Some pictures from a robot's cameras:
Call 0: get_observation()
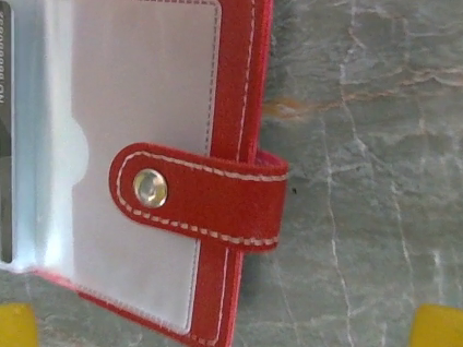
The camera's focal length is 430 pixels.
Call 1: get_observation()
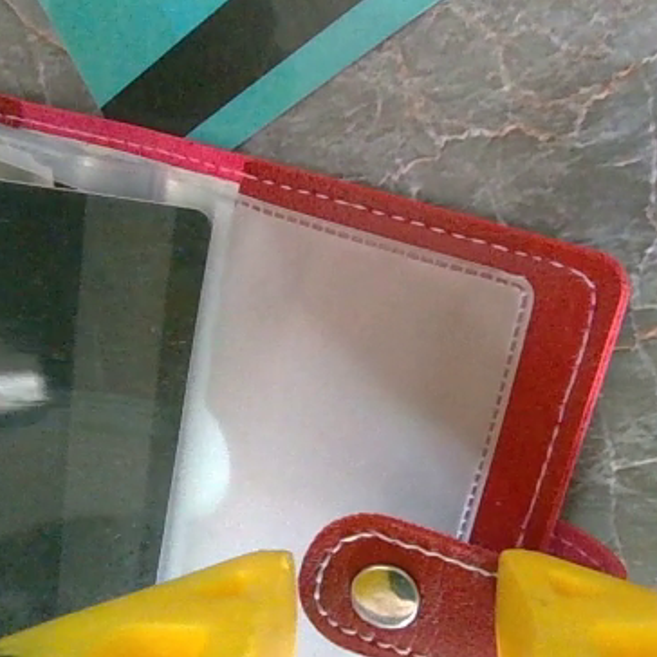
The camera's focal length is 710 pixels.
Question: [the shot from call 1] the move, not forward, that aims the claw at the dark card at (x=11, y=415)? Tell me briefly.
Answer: 61 millimeters to the left and 10 millimeters up.

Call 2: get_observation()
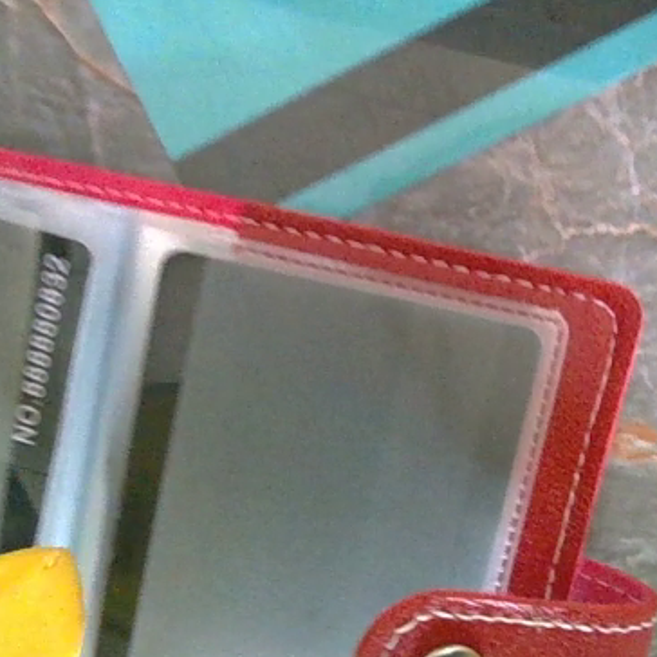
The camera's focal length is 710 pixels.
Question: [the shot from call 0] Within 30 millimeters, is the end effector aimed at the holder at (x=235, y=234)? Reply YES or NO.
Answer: YES.

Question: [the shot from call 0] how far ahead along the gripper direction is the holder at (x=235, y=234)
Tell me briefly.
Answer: 15 millimeters ahead.

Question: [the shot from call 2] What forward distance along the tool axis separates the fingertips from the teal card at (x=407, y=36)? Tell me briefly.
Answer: Roughly 40 millimeters.

